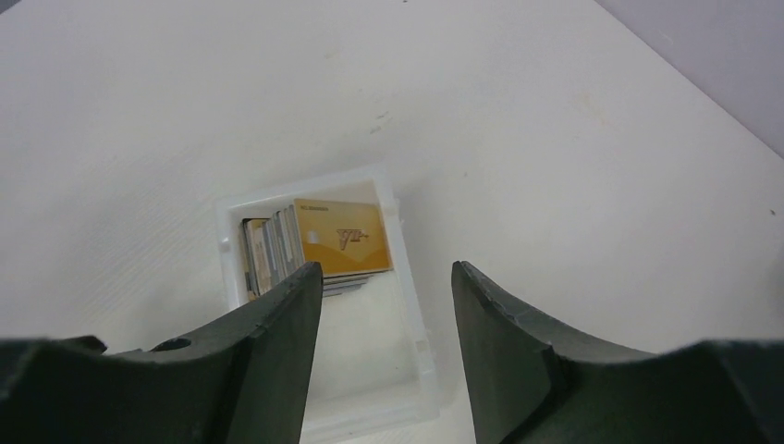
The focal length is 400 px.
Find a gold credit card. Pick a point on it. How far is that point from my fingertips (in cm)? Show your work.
Where the fingertips would meet: at (385, 268), depth ≈ 15.0 cm
Gold credit card: at (338, 226), depth ≈ 28.9 cm
Ahead = object depth − fingertip depth = 28.9 − 15.0 = 13.9 cm
Right of the fingertips ≈ -3.5 cm
Down from the fingertips ≈ -1.5 cm
Distance = √(ahead² + right² + down²) = √(13.9² + (-3.5)² + (-1.5)²) = 14.4 cm
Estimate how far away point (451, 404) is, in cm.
31.5
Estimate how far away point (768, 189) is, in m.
0.354
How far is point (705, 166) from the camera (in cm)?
35.8
